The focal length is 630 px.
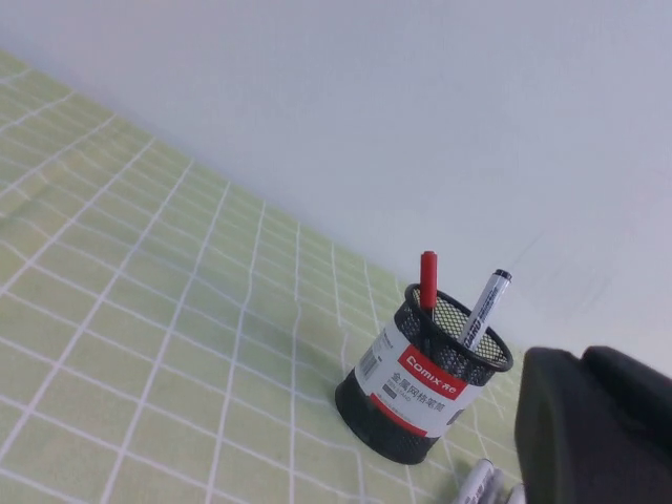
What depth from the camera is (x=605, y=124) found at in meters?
0.75

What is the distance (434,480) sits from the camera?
454 mm

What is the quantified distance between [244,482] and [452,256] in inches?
20.76

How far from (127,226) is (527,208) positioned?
494mm

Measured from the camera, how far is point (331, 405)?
1.511 feet

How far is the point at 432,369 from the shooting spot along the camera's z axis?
42.2 cm

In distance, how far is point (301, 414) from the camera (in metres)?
0.43

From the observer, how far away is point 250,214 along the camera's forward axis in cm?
70.0

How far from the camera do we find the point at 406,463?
0.45m

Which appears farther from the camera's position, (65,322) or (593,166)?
(593,166)

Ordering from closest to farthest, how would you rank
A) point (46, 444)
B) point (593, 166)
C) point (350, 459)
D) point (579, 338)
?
1. point (46, 444)
2. point (350, 459)
3. point (593, 166)
4. point (579, 338)

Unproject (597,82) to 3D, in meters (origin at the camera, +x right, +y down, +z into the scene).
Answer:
(0.305, -0.204, 0.731)

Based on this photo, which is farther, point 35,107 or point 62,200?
point 35,107

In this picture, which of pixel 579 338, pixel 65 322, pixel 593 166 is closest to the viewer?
pixel 65 322

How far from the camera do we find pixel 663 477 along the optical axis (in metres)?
0.07

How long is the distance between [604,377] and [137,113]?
2.351 feet

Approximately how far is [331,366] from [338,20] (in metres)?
0.40

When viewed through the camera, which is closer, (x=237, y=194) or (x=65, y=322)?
(x=65, y=322)

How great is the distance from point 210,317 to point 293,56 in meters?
0.37

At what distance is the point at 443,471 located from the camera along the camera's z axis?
1.548 feet

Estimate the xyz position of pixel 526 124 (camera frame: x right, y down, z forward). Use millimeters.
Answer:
(230, -160, 749)

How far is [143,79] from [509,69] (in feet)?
1.36

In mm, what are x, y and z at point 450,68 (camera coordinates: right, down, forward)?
(137, -217, 722)
